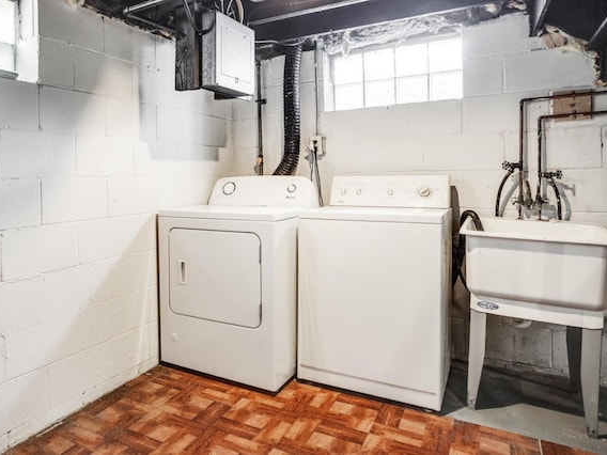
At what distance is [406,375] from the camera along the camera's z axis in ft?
6.28

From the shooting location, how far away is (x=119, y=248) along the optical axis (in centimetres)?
215

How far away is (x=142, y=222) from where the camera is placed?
7.48ft

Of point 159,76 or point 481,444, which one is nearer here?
point 481,444

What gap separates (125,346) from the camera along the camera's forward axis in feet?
7.23

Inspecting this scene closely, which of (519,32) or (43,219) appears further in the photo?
(519,32)

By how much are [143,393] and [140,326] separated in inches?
14.7

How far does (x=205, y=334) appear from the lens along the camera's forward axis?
2.23 meters

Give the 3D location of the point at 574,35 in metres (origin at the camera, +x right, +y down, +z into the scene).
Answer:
(1.38, -0.98, 2.03)

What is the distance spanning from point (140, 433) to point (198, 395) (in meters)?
0.35

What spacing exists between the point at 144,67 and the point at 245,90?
1.86ft

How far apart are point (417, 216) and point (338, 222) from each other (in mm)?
391

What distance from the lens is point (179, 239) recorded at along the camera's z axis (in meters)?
2.28

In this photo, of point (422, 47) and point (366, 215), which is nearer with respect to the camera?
point (366, 215)

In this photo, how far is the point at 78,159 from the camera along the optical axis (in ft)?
6.33

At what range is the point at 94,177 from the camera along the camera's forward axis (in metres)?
2.01

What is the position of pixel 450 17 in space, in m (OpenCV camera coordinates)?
(0.85, -1.21, 2.31)

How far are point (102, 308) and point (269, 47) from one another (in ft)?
6.29

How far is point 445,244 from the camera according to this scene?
6.24 ft

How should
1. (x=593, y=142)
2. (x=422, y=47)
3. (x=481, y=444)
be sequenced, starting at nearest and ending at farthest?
(x=481, y=444), (x=593, y=142), (x=422, y=47)

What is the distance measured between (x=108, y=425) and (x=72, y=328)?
1.56ft

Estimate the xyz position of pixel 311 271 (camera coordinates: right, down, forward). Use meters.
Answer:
(0.04, 0.23, 2.11)

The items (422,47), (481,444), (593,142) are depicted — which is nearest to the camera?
(481,444)
